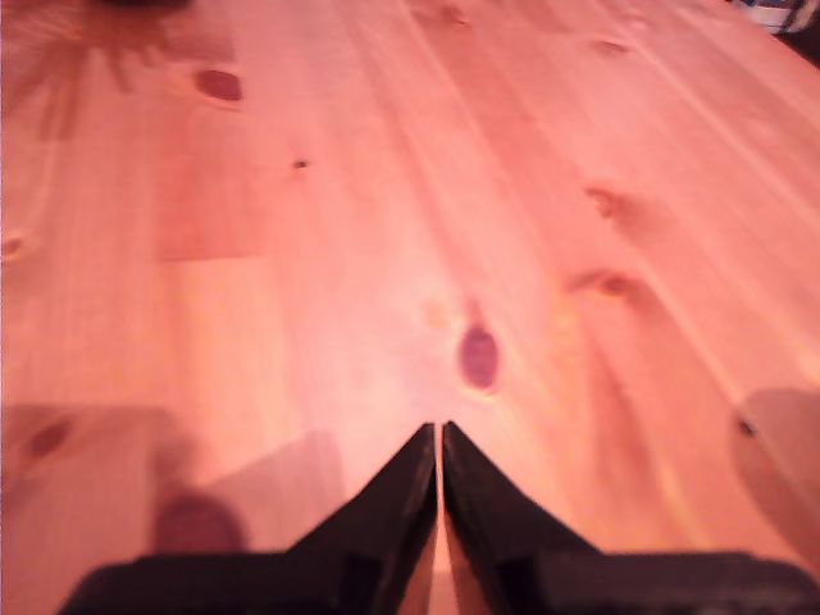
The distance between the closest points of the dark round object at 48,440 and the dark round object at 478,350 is 147 millimetres.
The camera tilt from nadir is 43°.
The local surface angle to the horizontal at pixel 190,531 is 0°.
